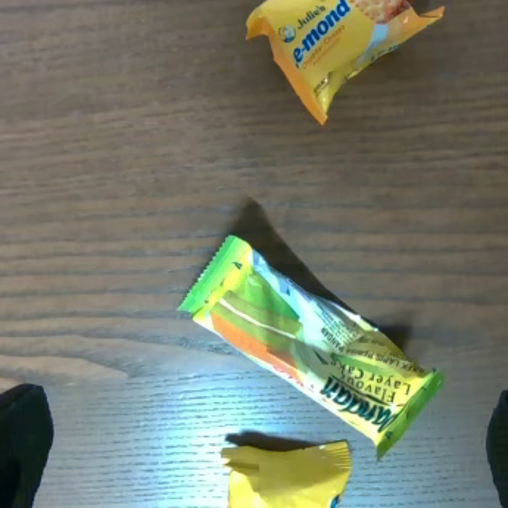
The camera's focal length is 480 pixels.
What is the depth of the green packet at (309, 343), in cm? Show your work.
Actual size ≈ 11.6 cm
Endpoints: (206, 270), (413, 418)
Size in the image = √((413 − 206)² + (418 − 270)²) = 254 px
Distance = focal length × actual size ÷ size in the image = 480 × 11.6 ÷ 254 = 21.9 cm
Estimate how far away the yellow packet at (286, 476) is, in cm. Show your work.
Actual size ≈ 5.8 cm
Endpoints: (230, 479), (349, 474)
Size in the image = √((349 − 230)² + (479 − 474)²) = 119 px
Distance = focal length × actual size ÷ size in the image = 480 × 5.8 ÷ 119 = 23.4 cm
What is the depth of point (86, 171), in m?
0.251
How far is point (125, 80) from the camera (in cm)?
24.8
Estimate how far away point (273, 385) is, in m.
0.248
